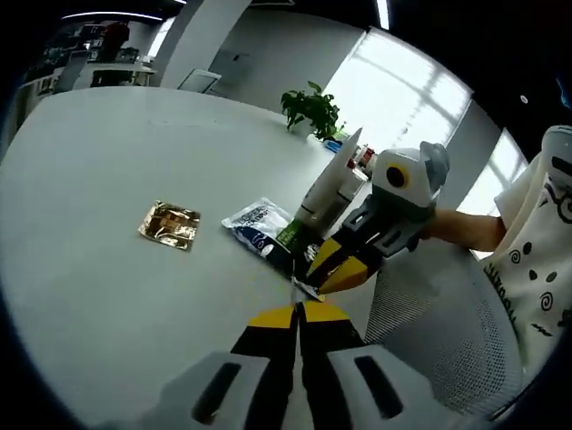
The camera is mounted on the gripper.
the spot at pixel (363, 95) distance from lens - 2.02 metres
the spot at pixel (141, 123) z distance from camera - 0.32 metres
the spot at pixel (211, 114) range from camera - 0.60 metres
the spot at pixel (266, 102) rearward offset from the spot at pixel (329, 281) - 2.33 metres
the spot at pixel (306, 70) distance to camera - 2.12 metres
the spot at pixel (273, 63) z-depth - 2.21 metres
